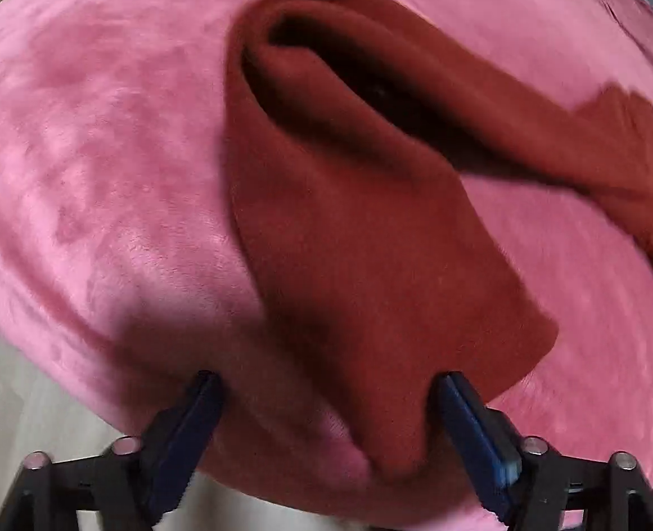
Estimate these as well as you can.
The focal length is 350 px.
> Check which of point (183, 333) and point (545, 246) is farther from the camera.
point (545, 246)
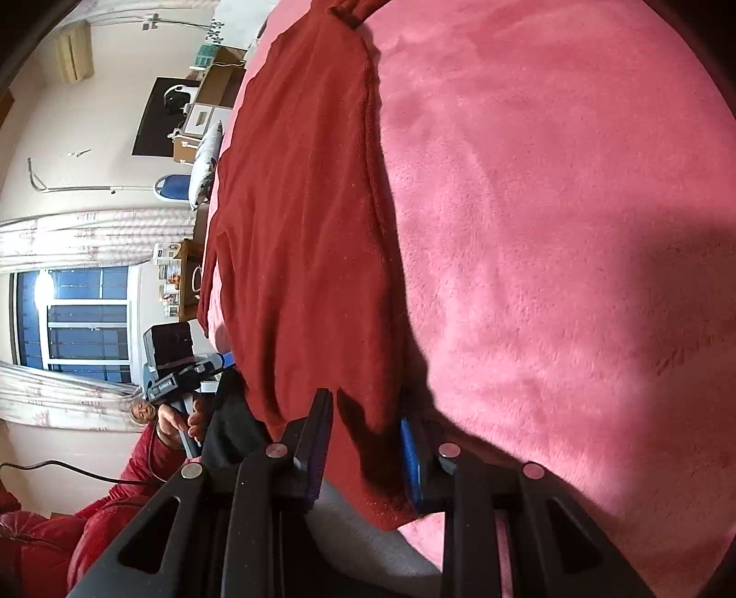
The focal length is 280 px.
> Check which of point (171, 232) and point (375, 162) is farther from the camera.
point (171, 232)
